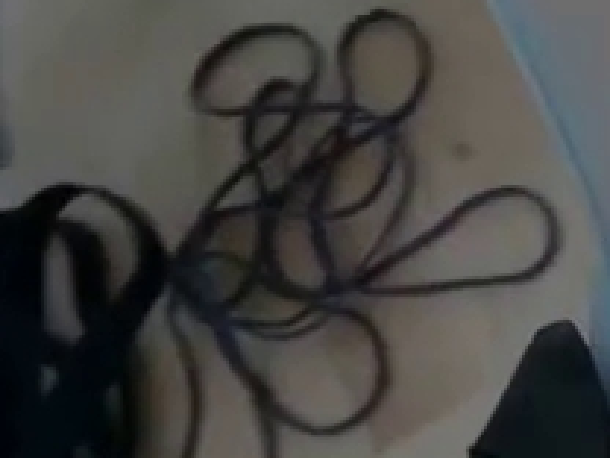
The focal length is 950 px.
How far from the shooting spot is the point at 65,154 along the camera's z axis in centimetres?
32.8

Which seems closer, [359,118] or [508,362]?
[508,362]

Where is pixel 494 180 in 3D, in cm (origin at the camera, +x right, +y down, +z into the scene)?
(4.9, -1.2, 24.2)

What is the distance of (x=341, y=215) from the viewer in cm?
26.4

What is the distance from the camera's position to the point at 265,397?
268mm

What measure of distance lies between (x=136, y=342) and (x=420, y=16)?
0.125 metres

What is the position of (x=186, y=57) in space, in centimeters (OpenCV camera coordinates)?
(-3.4, -5.3, 30.8)

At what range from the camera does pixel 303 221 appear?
10.67 inches

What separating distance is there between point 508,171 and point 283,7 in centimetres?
9.3

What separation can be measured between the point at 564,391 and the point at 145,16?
0.861ft

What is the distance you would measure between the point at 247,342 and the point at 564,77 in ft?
0.371

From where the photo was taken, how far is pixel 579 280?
0.737ft

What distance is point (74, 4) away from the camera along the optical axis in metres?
0.340

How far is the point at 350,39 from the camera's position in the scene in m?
0.276

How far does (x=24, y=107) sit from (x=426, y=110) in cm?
15.0

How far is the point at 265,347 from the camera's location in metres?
0.271

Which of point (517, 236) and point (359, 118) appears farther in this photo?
point (359, 118)

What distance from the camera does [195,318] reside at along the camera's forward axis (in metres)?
0.285

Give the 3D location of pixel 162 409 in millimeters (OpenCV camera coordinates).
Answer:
(-38, 51, 286)

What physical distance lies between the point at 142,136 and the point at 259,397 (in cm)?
9.4
